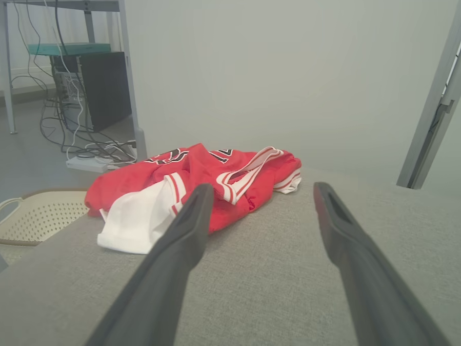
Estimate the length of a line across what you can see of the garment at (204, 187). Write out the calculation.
Real size ~ 27.1 cm
Endpoints: (104, 219), (296, 158)
Apparent size = sqrt((296 - 104)**2 + (219 - 158)**2) = 201 px
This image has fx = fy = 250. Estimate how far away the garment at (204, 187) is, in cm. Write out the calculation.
Distance from the camera = focal length * real size / apparent size = 250 * 27.1 / 201 = 33.7 cm
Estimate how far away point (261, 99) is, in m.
0.757
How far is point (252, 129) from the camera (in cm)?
80.3
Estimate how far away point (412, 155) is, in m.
0.687
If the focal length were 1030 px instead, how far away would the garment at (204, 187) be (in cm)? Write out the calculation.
Distance from the camera = focal length * real size / apparent size = 1030 * 27.1 / 201 = 138.9 cm
